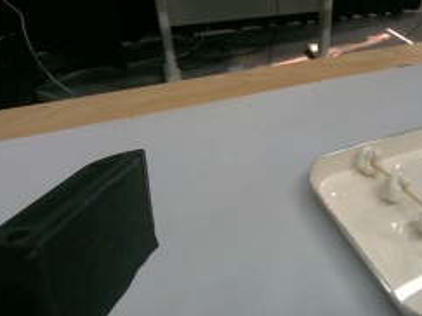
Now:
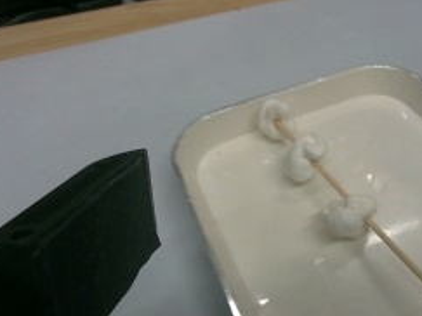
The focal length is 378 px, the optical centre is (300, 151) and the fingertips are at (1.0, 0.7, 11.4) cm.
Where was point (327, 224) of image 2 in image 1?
[418, 227]
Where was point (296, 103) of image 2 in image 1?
[383, 149]
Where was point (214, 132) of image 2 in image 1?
[329, 167]
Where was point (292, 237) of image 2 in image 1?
[394, 237]
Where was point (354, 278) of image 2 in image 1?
out of view
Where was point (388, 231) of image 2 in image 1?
out of view
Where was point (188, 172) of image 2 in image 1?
[317, 192]
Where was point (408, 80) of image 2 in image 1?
out of view
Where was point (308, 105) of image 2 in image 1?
[389, 151]
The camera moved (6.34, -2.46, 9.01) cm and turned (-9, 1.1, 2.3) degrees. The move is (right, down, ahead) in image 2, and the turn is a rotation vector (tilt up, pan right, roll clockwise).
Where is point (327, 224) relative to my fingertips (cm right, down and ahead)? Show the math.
Match in image 1: (418, 227)
Lens distortion: small
Corrected for the turn = (418, 227) rotated by (9, -1.1, -2.3) degrees = (410, 162)
Disparity in x = 410 - 327 = 83 px
Pixels from centre = 410 - 300 = 110 px
Depth = (focal length * move right - pixels from centre * move ahead) / disparity = (378 * 6.34 - 110 * 9.01) / 83 = (2396.52 - 991.1) / 83 = 1405.42 / 83 = 16.9 cm
Right of the camera = (x - centre x) * depth / focal length = (327 - 300) * 16.9 / 378 = 1.2 cm
Down from the camera = (y - centre y) * depth / focal length = (224 - 151) * 16.9 / 378 = 3.3 cm
From the fingertips = (right, down, depth) - fingertips = (1.2, 3.3, 16.9) - (1.0, 0.7, 11.4) = (0.2, 2.6, 5.5) cm
Between the fingers? no
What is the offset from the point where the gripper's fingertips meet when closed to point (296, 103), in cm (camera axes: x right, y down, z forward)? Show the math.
Match in image 1: (383, 149)
Lens distortion: small
Corrected for the turn = (383, 149) rotated by (9, -1.1, -2.3) degrees = (375, 86)
Disparity in x = 375 - 296 = 79 px
Pixels from centre = 375 - 300 = 75 px
Depth = (focal length * move right - pixels from centre * move ahead) / disparity = (378 * 6.34 - 75 * 9.01) / 79 = (2396.52 - 675.75) / 79 = 1720.77 / 79 = 21.8 cm
Right of the camera = (x - centre x) * depth / focal length = (296 - 300) * 21.8 / 378 = -0.2 cm
Down from the camera = (y - centre y) * depth / focal length = (103 - 151) * 21.8 / 378 = -2.8 cm
From the fingertips = (right, down, depth) - fingertips = (-0.2, -2.8, 21.8) - (1.0, 0.7, 11.4) = (-1.2, -3.5, 10.4) cm
Between the fingers? no
